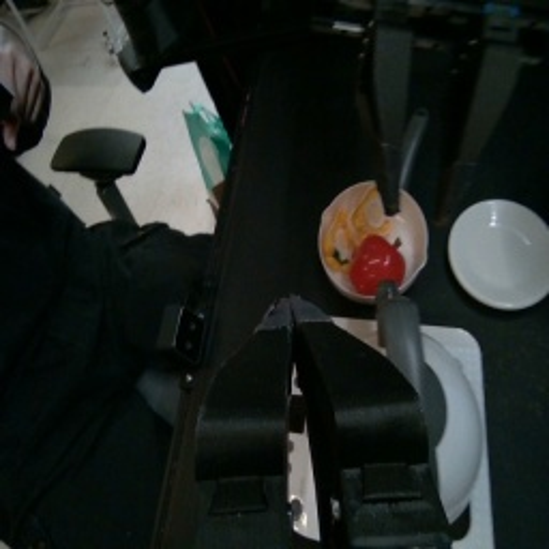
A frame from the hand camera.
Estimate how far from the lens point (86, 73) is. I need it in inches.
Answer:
Its depth is about 103.9 inches.
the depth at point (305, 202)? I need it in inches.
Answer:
Close to 18.6 inches.
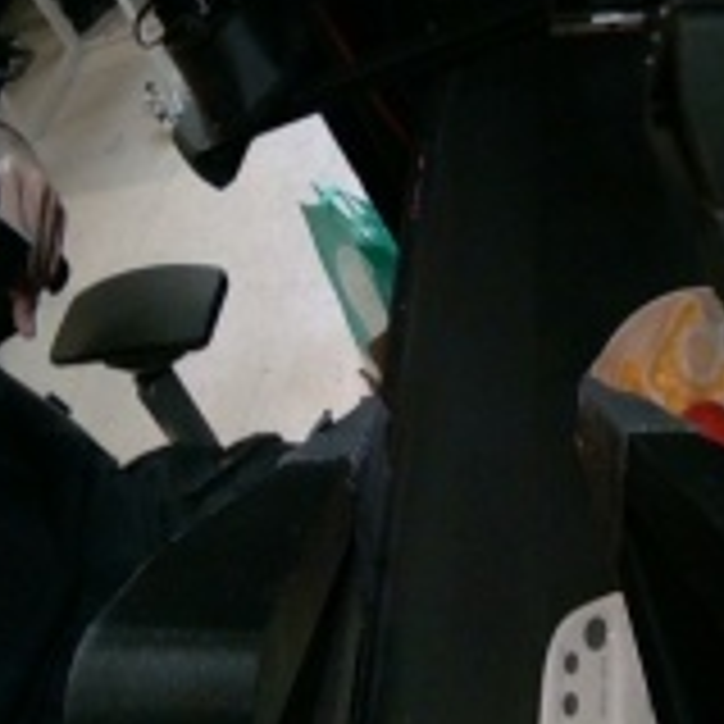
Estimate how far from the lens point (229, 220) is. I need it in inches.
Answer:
Its depth is about 95.3 inches.
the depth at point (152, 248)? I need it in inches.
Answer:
Close to 101.7 inches.
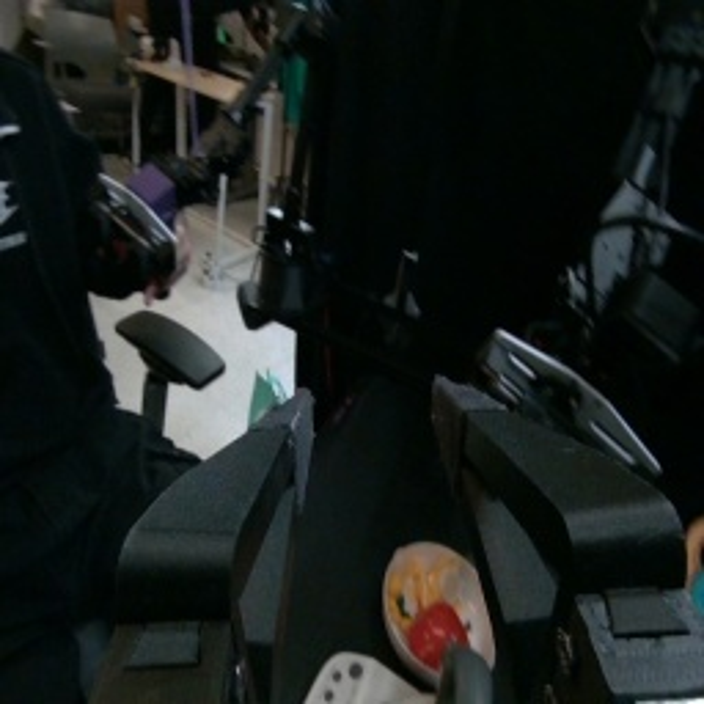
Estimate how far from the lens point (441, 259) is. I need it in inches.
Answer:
Its depth is about 35.4 inches.
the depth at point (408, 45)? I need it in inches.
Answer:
Close to 33.0 inches.
